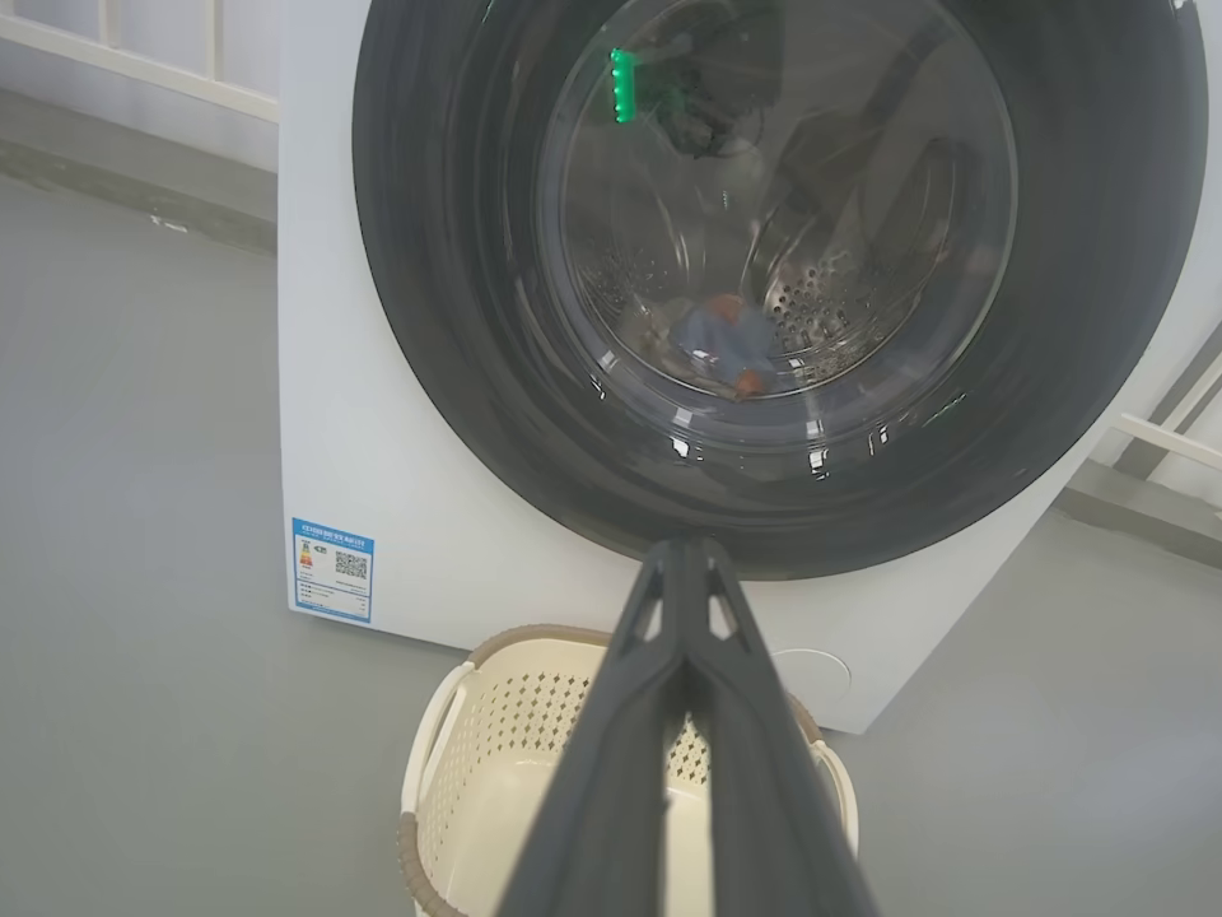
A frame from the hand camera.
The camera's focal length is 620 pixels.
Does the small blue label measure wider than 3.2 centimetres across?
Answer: yes
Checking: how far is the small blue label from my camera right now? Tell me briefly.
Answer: In camera coordinates, the small blue label has a depth of 51.8 centimetres.
